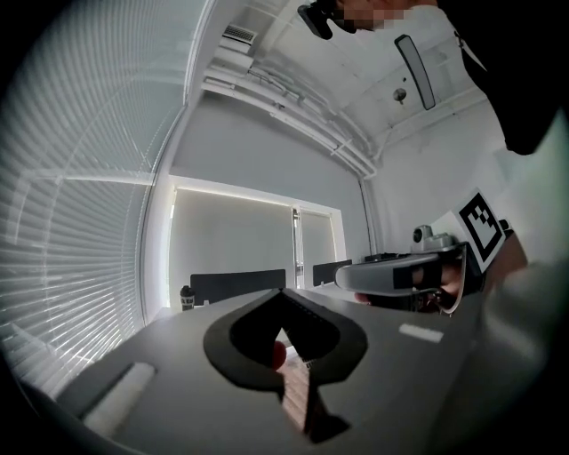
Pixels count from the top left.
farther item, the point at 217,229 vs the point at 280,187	The point at 280,187.
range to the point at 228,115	142 cm.
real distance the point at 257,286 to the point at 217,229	65 cm.
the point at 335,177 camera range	255 cm.
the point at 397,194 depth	283 cm.
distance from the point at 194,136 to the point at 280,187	113 cm.
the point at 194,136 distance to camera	111 cm.
